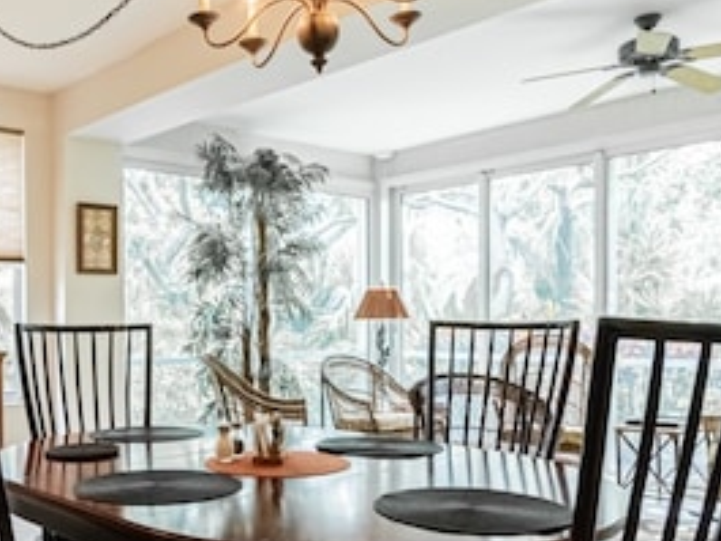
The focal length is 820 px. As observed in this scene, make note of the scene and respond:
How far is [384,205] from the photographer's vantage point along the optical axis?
7.67 metres

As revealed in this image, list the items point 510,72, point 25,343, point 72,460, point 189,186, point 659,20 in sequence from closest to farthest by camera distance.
point 72,460 < point 25,343 < point 659,20 < point 510,72 < point 189,186

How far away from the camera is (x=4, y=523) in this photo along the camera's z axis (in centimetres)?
133

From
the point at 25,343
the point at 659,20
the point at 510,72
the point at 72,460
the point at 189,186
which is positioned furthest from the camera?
the point at 189,186

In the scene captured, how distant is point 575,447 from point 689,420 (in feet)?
13.4

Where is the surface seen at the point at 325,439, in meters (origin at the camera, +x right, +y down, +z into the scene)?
(-0.12, 0.51, 2.45)

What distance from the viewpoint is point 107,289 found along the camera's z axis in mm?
5298

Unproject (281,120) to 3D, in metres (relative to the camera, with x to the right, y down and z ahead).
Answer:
(-0.62, -1.10, 6.20)

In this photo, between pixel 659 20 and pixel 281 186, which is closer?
pixel 659 20

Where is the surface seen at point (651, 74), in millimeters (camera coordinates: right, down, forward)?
(1399, -950, 4416)

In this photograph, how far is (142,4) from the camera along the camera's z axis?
12.6 ft

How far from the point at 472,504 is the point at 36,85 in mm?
4367

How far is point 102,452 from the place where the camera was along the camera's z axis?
2130mm

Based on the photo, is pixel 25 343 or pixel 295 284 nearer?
pixel 25 343

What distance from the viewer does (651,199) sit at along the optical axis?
595 cm

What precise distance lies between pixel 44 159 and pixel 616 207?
12.9ft

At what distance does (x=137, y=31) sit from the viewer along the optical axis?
13.7 ft

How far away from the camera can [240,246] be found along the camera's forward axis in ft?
18.5

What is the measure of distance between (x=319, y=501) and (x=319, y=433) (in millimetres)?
922

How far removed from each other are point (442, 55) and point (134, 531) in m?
3.83

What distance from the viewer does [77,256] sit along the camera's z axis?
512 cm

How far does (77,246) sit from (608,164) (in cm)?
371

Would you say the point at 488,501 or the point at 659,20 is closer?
the point at 488,501
